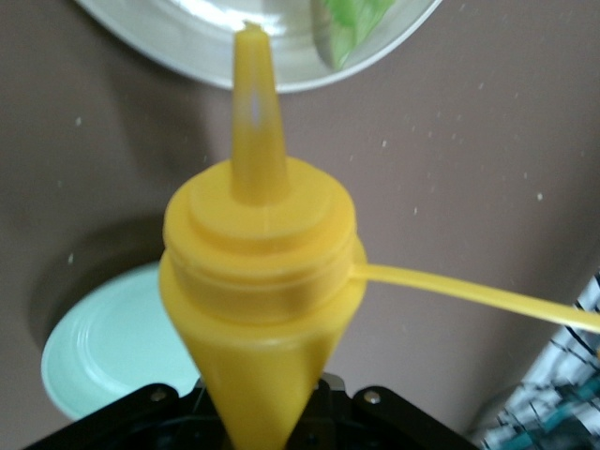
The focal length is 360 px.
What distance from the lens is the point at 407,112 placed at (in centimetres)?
24.0

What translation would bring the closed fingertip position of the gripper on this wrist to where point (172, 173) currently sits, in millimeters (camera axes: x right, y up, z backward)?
(-67, 91, -53)

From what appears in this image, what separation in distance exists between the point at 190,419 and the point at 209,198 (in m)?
0.058

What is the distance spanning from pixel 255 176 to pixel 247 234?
2.0cm

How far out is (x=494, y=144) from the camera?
28.0 cm

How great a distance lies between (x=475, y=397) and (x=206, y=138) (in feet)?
1.931

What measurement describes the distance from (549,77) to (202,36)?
0.795 ft

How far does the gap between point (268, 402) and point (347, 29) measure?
168 mm

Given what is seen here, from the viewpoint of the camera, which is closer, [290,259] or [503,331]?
[290,259]

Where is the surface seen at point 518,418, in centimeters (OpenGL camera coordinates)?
(42.5, -37.7, -70.4)

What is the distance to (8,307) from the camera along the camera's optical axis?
0.233 meters

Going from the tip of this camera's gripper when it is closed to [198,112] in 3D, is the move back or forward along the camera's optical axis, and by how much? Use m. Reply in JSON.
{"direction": "forward", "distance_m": 0.037}

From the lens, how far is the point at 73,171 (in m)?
0.199

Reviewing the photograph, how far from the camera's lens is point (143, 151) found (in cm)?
20.4

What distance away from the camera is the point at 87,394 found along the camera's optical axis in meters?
0.277

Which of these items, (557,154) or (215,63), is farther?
(557,154)

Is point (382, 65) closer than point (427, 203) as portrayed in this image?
Yes

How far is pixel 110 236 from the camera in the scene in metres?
0.225

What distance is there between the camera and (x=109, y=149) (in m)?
0.198

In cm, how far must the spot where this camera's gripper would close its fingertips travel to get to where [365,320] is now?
21.2

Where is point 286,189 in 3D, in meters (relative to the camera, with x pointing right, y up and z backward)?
(-0.004, 0.010, -0.095)

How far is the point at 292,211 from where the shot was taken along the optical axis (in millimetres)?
91

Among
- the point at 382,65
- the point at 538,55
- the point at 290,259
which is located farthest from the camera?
the point at 538,55

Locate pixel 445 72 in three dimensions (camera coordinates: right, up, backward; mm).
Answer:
(92, 99, -232)

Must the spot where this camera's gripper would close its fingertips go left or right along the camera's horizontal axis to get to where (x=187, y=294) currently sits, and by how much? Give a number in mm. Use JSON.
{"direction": "left", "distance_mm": 17}

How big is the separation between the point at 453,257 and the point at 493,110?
14.2 cm

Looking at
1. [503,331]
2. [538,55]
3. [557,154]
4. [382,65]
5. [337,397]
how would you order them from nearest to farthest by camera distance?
1. [337,397]
2. [382,65]
3. [538,55]
4. [557,154]
5. [503,331]
